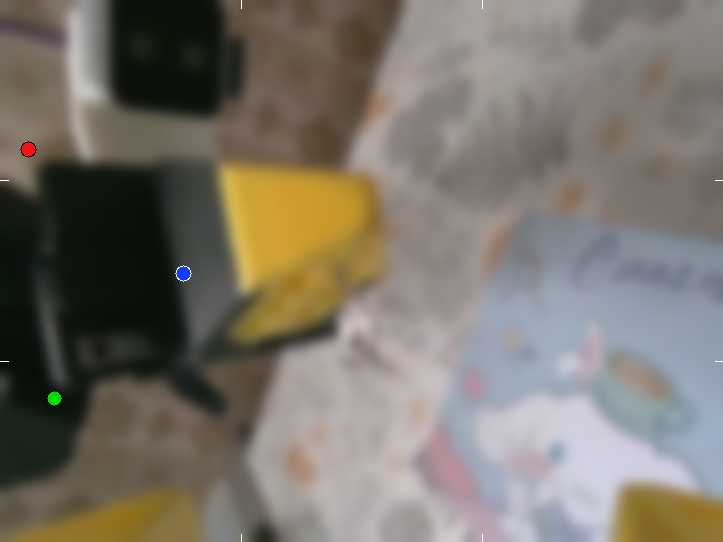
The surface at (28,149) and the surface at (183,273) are 59 centimeters apart.
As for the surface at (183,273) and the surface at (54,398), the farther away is the surface at (54,398).
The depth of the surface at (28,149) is 65 centimeters.
